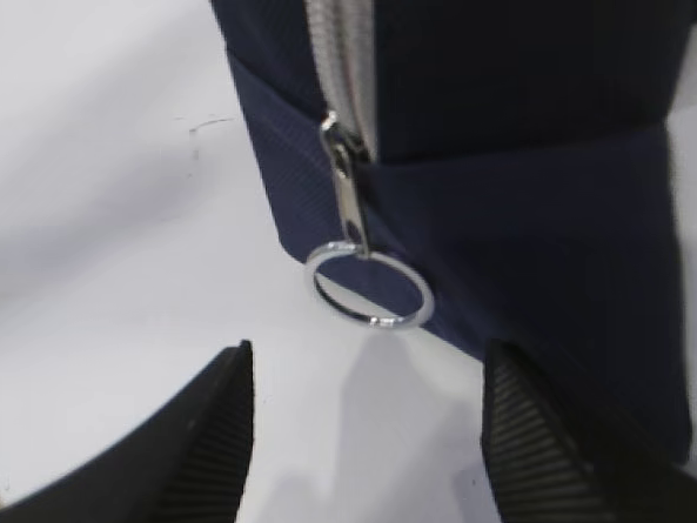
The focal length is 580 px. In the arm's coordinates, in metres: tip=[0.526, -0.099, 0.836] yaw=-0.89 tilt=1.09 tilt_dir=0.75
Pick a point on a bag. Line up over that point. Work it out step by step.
Bag: at (497, 167)
Where the gripper would land: (393, 478)
Offset right in the picture ≈ 0.029 m
Offset up in the picture ≈ 0.018 m
Picture right, in the arm's axes = (cos(yaw), sin(yaw)) = (cos(-0.89), sin(-0.89)) = (0.629, -0.777)
Picture up, in the arm's axes = (-sin(yaw), cos(yaw)) = (0.777, 0.629)
Move = offset right · picture right + offset up · picture up = 0.029 · (0.629, -0.777) + 0.018 · (0.777, 0.629) = (0.032, -0.011) m
Target = tip + move = (0.526, -0.099) + (0.032, -0.011) = (0.558, -0.110) m
Length of the move = √(0.032² + (-0.011)²) = 0.034 m
Lined up already (within 0.02 m)? 0.034 ≥ 0.02, so no
